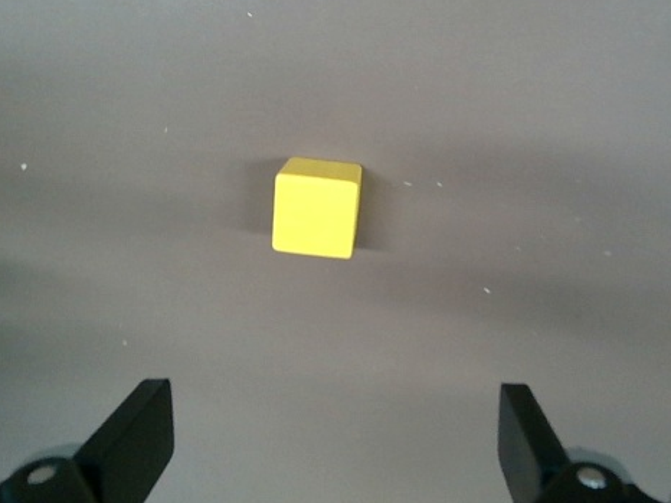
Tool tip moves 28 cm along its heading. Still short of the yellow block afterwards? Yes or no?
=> no
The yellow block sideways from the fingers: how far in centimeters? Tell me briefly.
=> Relative to the jaws, the side-to-side position of the yellow block is 2.3 cm left.
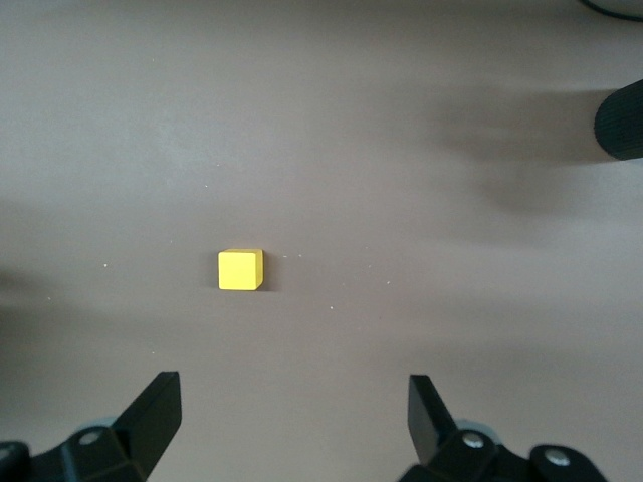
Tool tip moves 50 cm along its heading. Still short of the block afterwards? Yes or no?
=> no
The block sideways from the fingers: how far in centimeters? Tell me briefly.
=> Relative to the jaws, the side-to-side position of the block is 9.7 cm left.
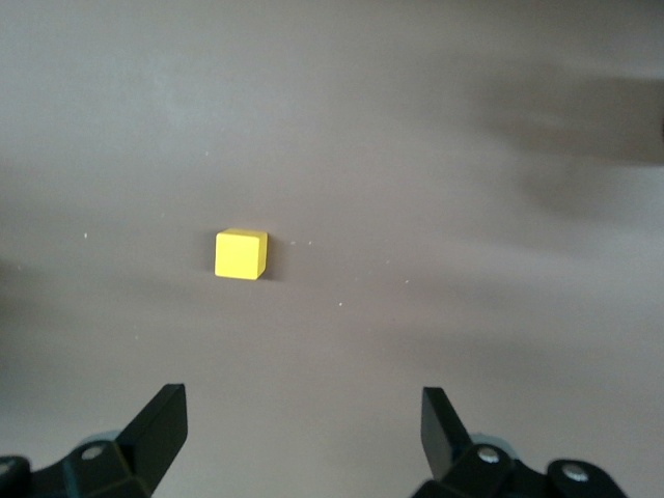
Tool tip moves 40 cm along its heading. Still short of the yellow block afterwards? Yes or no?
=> no
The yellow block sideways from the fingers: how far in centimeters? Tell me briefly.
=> Relative to the jaws, the side-to-side position of the yellow block is 9.3 cm left.
